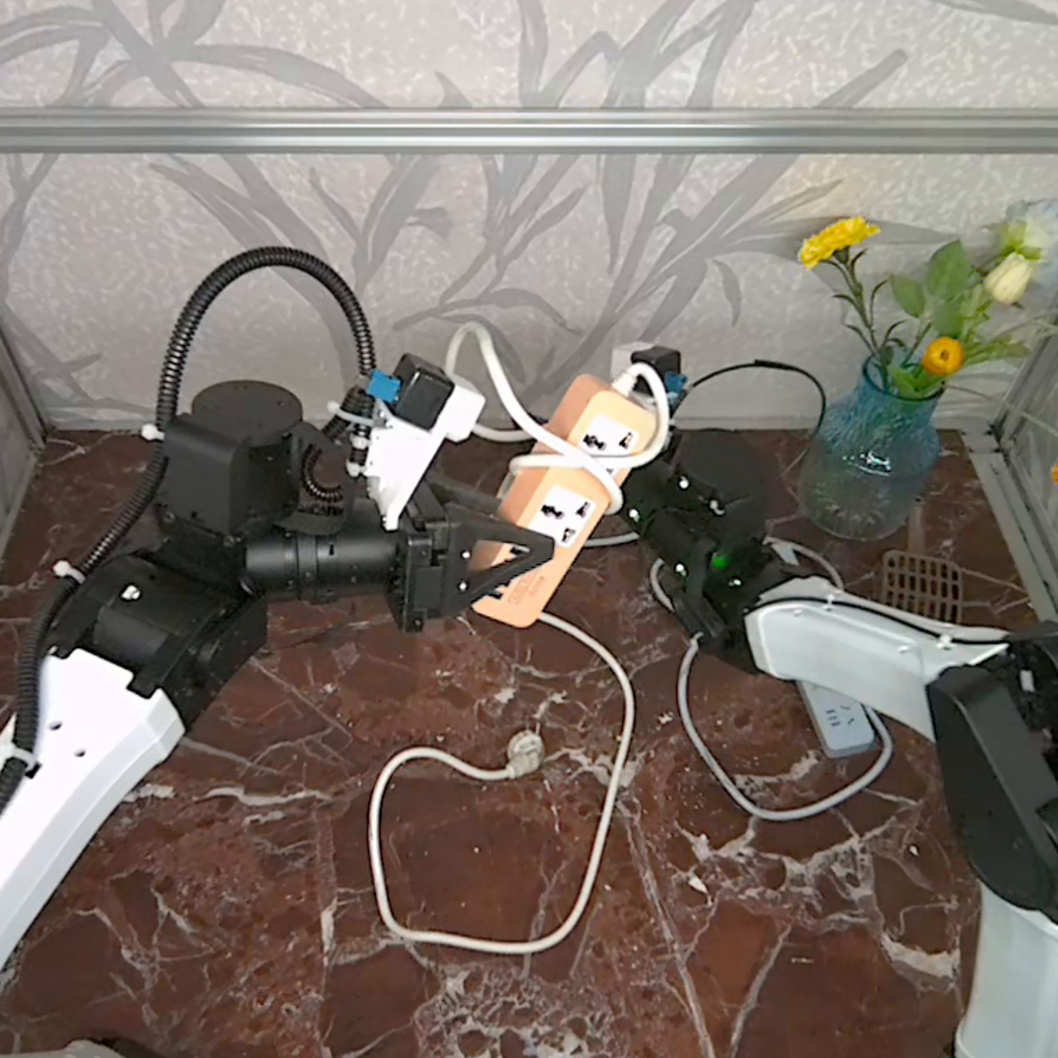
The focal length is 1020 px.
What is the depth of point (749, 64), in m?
0.937
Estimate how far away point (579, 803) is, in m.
0.933
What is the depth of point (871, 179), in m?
1.032
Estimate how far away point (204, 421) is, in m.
0.516
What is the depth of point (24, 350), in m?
1.177
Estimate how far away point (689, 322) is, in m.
1.171
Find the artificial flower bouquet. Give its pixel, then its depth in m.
(925, 333), 1.018 m
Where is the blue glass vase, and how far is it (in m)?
(871, 458), 1.048 m
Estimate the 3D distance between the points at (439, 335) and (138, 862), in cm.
63.0
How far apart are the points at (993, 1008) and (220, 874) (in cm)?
60.3
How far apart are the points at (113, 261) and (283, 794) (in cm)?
58.6
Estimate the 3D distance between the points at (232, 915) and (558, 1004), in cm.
28.2
